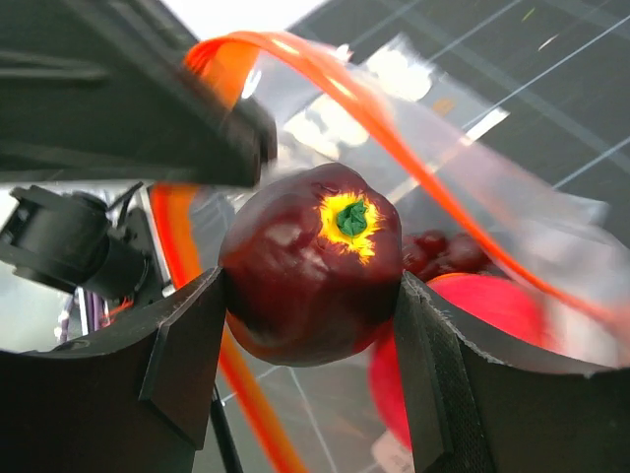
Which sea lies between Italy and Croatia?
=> The Adriatic Sea lies between Italy and Croatia.
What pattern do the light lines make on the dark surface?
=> A grid
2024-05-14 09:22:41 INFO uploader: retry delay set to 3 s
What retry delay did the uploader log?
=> 3 s
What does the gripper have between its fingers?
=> It is holding a shiny dark red round toy fruit with a yellow and green mark on it.
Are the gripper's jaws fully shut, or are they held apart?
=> Held apart, partly open
